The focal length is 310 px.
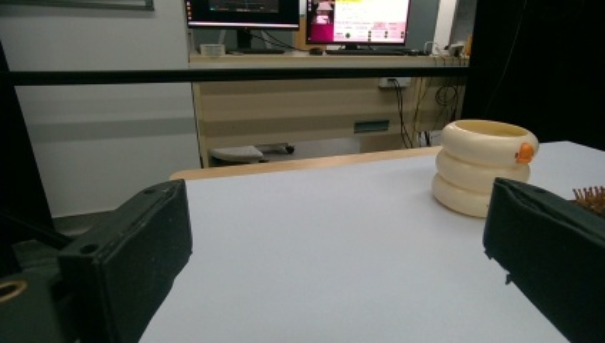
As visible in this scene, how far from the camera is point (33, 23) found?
1.115m

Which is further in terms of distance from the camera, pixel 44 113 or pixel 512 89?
pixel 512 89

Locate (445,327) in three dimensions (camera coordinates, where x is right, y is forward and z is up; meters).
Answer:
(0.103, 0.219, -0.112)

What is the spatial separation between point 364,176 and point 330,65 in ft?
3.609

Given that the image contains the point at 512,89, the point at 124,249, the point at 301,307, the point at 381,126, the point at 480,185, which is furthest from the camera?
the point at 381,126

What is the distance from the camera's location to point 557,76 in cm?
136.9

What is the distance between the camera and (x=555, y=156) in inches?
22.72

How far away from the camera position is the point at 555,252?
66 mm

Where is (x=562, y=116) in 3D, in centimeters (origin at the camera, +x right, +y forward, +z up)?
(116.1, 136.2, 24.2)

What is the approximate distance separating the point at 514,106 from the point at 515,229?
167.8 centimetres

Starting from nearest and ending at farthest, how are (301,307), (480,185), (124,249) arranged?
(124,249) < (301,307) < (480,185)

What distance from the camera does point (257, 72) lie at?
43.85 inches

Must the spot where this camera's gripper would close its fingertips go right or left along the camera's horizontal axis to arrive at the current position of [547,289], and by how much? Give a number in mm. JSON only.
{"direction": "right", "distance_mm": 44}

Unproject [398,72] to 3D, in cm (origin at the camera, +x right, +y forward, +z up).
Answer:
(39.8, 126.5, 40.5)

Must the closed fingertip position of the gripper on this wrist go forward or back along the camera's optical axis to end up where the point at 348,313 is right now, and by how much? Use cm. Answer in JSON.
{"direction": "forward", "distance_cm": 11.7}

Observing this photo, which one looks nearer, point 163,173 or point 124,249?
point 124,249

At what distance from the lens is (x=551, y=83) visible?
1.393m

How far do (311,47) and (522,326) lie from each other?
1731 millimetres

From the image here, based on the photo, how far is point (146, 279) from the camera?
0.067 meters

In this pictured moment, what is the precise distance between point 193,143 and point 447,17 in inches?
191.43

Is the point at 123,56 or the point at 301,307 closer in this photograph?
the point at 301,307

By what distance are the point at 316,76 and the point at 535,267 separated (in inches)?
45.92

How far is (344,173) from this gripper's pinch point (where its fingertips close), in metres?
0.375

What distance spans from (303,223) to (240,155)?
171.4 centimetres

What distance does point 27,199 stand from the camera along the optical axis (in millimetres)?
1220

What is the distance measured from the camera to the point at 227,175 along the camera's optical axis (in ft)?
1.675

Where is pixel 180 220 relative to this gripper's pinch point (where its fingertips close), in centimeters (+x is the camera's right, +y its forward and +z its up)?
(-4.4, -2.9, -0.7)
